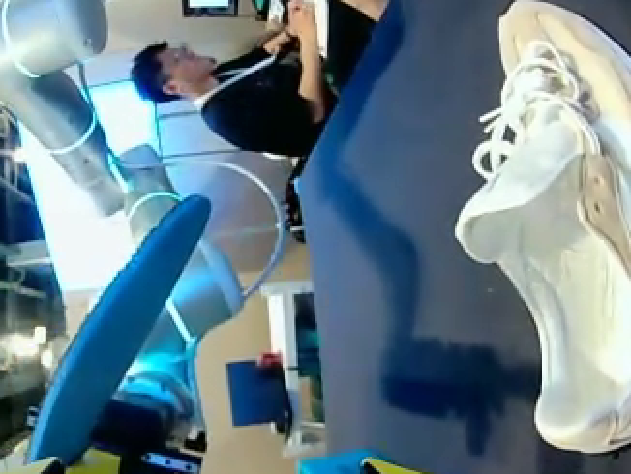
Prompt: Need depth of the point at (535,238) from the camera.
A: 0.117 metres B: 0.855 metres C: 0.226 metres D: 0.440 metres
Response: C

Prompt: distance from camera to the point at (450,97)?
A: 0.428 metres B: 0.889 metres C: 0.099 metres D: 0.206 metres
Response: A

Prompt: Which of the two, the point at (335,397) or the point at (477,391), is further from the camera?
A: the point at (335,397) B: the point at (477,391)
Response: A

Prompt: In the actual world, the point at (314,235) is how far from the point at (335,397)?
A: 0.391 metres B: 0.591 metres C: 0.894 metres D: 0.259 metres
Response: A

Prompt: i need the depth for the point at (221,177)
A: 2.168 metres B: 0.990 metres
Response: A

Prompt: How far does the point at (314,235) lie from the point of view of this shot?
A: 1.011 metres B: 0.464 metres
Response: A

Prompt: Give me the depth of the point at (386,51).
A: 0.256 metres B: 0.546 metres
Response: B

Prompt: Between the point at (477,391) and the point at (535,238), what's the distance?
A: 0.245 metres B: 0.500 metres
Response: A

